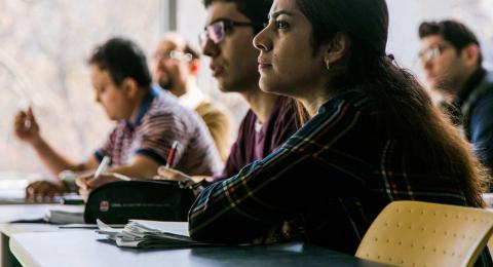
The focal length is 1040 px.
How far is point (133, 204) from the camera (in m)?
1.92
